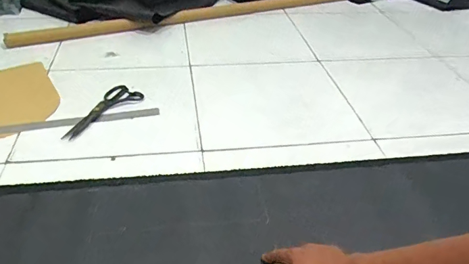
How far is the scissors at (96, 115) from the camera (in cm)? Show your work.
Edge pixels: (60, 139), (142, 93)
Actual size across the line of sight ≈ 22.0 cm
Apparent size = √((142 − 60)² + (139 − 93)²) = 94 px
Focal length ≈ 400 px
Depth = focal length × actual size / apparent size = 400 × 22.0 / 94 = 93.6 cm
